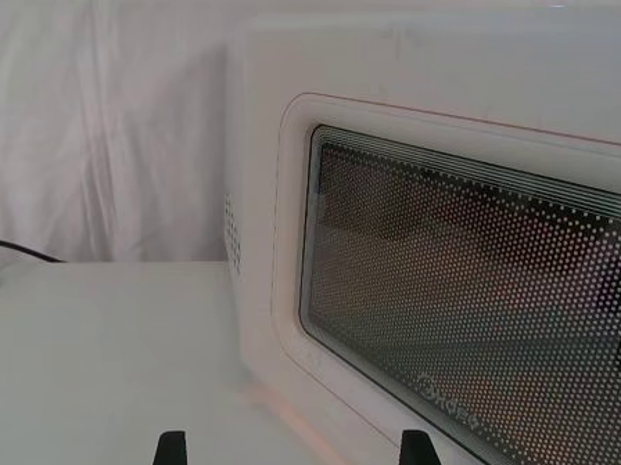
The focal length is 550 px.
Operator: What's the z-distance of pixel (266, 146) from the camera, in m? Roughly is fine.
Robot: Approximately 0.33 metres.
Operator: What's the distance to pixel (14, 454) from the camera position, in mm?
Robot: Approximately 306 millimetres.
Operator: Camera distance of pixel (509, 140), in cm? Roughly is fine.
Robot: Approximately 20 centimetres.
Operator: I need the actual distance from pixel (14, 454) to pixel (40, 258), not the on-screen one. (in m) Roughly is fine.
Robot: Approximately 0.35 metres.
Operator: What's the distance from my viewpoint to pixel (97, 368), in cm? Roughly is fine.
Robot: Approximately 40 centimetres.
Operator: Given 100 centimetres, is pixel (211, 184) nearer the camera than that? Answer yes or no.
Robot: Yes.
